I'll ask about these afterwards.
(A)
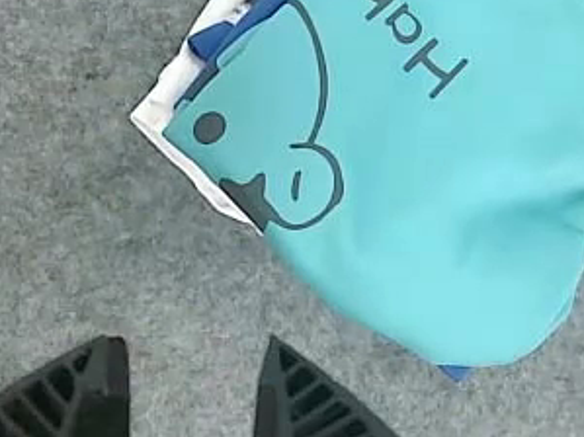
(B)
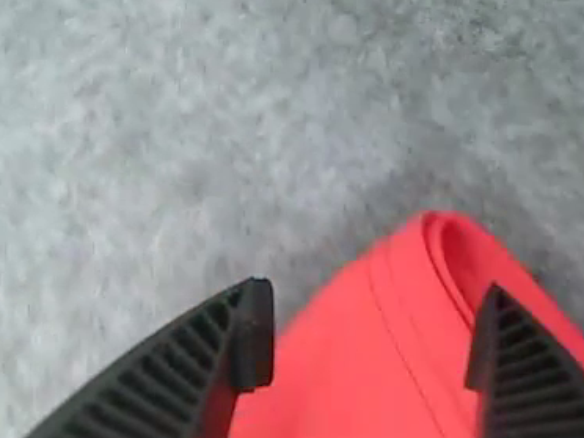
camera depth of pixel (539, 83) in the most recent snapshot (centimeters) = 18.5
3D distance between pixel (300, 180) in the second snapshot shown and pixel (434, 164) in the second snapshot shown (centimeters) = 4.0
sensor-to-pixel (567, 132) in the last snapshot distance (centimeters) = 18.3
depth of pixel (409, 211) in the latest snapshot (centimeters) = 19.9
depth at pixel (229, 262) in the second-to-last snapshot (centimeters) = 32.5
